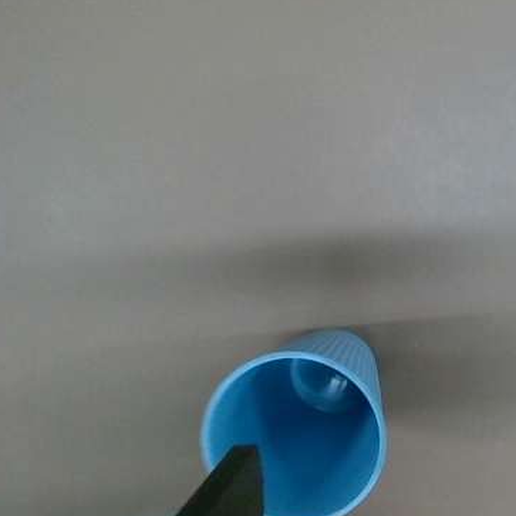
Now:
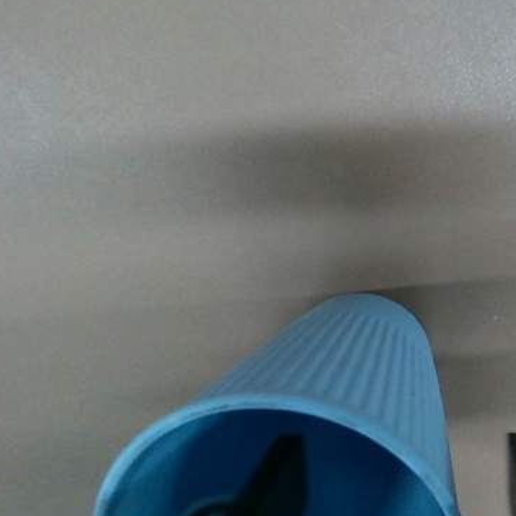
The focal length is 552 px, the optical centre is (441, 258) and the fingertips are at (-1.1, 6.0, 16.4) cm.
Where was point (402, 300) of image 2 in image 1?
[358, 332]
